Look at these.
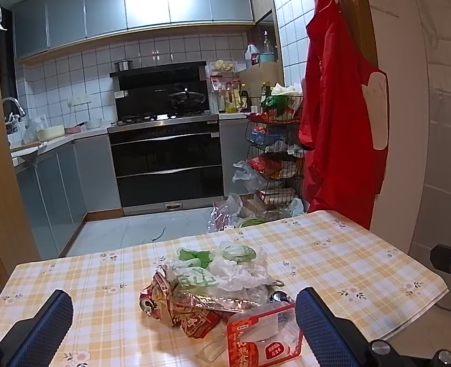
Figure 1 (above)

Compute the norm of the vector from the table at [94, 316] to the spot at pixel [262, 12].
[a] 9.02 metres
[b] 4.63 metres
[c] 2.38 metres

c

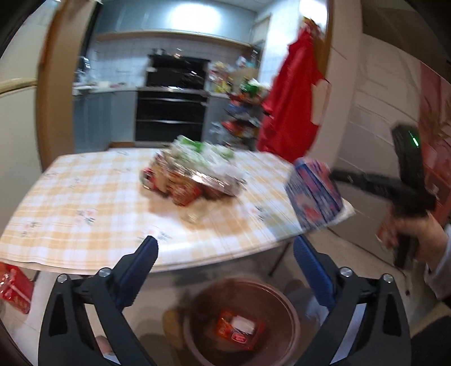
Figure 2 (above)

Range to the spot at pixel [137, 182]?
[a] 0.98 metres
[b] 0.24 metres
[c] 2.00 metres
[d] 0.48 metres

d

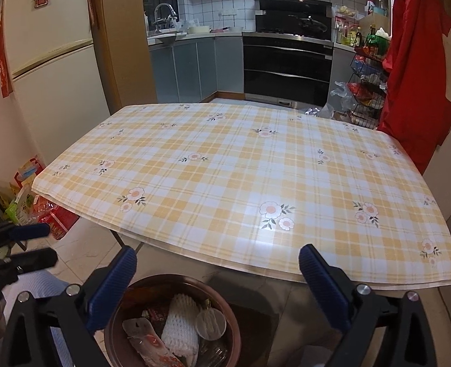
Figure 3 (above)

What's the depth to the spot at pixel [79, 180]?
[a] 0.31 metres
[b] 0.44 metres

b

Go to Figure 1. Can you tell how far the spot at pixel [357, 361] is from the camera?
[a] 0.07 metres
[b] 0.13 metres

a

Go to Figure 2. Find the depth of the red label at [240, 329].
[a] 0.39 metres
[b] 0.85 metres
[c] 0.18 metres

a

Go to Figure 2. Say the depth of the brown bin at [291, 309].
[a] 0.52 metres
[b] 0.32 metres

b

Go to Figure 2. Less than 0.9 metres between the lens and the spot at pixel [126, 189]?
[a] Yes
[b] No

a

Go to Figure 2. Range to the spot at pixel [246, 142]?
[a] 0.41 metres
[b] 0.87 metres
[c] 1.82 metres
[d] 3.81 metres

c

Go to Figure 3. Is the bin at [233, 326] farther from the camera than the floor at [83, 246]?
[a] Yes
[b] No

b

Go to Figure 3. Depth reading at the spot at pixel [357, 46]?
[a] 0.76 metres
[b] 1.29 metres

b

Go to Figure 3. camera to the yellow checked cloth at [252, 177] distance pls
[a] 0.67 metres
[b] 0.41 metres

b

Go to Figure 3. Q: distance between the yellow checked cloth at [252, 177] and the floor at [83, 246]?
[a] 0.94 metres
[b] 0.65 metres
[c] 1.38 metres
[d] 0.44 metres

a

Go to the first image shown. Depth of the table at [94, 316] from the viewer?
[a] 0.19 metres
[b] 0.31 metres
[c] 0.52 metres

c

